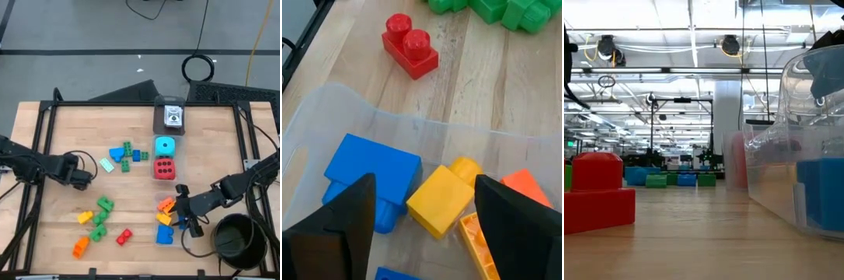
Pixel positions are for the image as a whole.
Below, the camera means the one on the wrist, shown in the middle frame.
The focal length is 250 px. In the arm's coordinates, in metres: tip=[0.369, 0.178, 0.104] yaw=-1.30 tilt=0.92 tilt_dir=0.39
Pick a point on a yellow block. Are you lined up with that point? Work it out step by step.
Yellow block: pixel (445, 198)
Going straight down, the gripper lands at: (434, 220)
Error right in the image ~ 0.008 m
Error up in the image ~ 0.014 m
Image right, in the arm's axes = (cos(yaw), sin(yaw)) = (cos(-1.30), sin(-1.30)) = (0.267, -0.964)
Image up, in the arm's axes = (-sin(yaw), cos(yaw)) = (0.964, 0.267)
Move = error right * image right + error up * image up = 0.008 * (0.267, -0.964) + 0.014 * (0.964, 0.267) = (0.016, -0.004) m
New position = tip + move = (0.369, 0.178) + (0.016, -0.004) = (0.385, 0.174) m
Length of the move = sqrt(0.016**2 + (-0.004)**2) = 0.016 m
Lined up (within 0.02 m)? 0.016 < 0.02, so yes
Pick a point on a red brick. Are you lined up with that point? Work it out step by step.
Red brick: pixel (410, 45)
Going straight down, the gripper lands at: (434, 220)
Error right in the image ~ -0.012 m
Error up in the image ~ 0.161 m
Image right, in the arm's axes = (cos(yaw), sin(yaw)) = (cos(-1.30), sin(-1.30)) = (0.267, -0.964)
Image up, in the arm's axes = (-sin(yaw), cos(yaw)) = (0.964, 0.267)
Move = error right * image right + error up * image up = -0.012 * (0.267, -0.964) + 0.161 * (0.964, 0.267) = (0.152, 0.055) m
New position = tip + move = (0.369, 0.178) + (0.152, 0.055) = (0.521, 0.233) m
Length of the move = sqrt(0.152**2 + 0.055**2) = 0.162 m
Lined up (within 0.02 m)? 0.162 >= 0.02, so no
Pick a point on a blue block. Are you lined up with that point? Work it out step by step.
Blue block: pixel (373, 159)
Going straight down, the gripper lands at: (434, 220)
Error right in the image ~ -0.042 m
Error up in the image ~ 0.044 m
Image right, in the arm's axes = (cos(yaw), sin(yaw)) = (cos(-1.30), sin(-1.30)) = (0.267, -0.964)
Image up, in the arm's axes = (-sin(yaw), cos(yaw)) = (0.964, 0.267)
Move = error right * image right + error up * image up = -0.042 * (0.267, -0.964) + 0.044 * (0.964, 0.267) = (0.031, 0.052) m
New position = tip + move = (0.369, 0.178) + (0.031, 0.052) = (0.400, 0.230) m
Length of the move = sqrt(0.031**2 + 0.052**2) = 0.061 m
Lined up (within 0.02 m)? 0.061 >= 0.02, so no
